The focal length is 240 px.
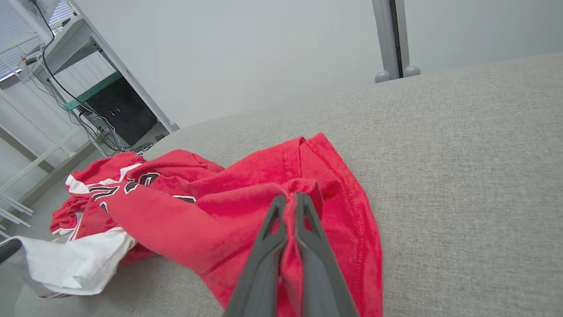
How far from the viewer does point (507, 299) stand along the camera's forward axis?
110 mm

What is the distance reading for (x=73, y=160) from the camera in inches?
100.99

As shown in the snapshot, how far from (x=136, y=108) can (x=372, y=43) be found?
86.56 inches

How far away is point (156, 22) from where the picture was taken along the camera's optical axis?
81.7 cm

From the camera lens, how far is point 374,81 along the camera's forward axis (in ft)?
2.204

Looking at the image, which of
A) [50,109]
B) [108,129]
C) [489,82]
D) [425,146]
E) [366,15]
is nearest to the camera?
[425,146]

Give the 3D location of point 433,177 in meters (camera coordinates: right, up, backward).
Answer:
(0.118, -0.014, -0.182)

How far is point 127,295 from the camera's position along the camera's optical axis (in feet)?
0.770

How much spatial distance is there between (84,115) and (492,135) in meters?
2.519

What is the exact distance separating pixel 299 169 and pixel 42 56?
1.825 m

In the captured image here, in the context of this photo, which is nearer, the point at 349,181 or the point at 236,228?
the point at 236,228

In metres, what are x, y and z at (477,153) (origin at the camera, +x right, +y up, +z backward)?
(0.152, 0.004, -0.182)

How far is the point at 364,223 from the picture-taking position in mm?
169

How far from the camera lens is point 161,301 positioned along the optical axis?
0.209 m

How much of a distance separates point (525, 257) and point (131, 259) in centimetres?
34.2

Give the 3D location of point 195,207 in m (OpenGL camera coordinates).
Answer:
(-0.065, -0.037, -0.179)

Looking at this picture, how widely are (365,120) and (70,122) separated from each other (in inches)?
133.11

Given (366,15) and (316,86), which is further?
(316,86)

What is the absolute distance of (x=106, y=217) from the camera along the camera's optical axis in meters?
0.255

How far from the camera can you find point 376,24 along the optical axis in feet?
1.924

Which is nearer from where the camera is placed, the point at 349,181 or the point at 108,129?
the point at 349,181

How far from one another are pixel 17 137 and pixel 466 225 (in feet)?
11.243

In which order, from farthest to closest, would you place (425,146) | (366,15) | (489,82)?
(366,15)
(489,82)
(425,146)
